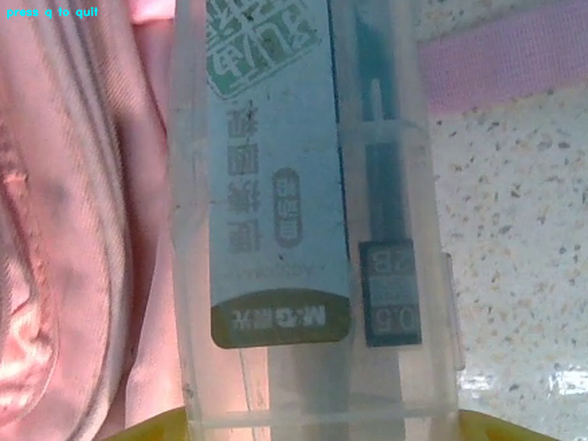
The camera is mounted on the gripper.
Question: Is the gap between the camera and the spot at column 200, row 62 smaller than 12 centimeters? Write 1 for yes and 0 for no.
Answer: 1

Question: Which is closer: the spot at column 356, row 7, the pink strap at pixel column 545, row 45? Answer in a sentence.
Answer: In the depth comparison of the spot at column 356, row 7 and the pink strap at pixel column 545, row 45, the closer one is the spot at column 356, row 7.

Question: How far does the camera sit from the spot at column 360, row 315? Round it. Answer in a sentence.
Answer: The estimated depth of the spot at column 360, row 315 from the camera is 7 centimeters.

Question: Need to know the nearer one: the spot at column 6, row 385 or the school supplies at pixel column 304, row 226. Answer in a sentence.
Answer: Between the spot at column 6, row 385 and the school supplies at pixel column 304, row 226, the one closer to the camera is the school supplies at pixel column 304, row 226.

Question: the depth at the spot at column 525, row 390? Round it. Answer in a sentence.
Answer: The image puts the spot at column 525, row 390 at a depth of 19 centimeters.

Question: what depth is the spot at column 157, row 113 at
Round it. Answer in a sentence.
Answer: Seen from the camera, the spot at column 157, row 113 lies at a depth of 15 centimeters.

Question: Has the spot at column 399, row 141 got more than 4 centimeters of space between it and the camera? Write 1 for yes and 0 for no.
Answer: 1

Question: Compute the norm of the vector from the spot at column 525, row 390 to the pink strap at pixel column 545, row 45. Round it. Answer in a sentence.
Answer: From the spot at column 525, row 390 to the pink strap at pixel column 545, row 45 it is 12 centimeters.

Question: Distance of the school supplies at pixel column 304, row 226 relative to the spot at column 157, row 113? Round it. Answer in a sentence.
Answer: Between the spot at column 157, row 113 and the school supplies at pixel column 304, row 226, the distance is 9 centimeters.

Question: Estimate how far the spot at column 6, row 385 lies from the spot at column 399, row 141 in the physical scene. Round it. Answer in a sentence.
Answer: In the real scene, the spot at column 399, row 141 and the spot at column 6, row 385 are separated by 13 centimeters, point to point.

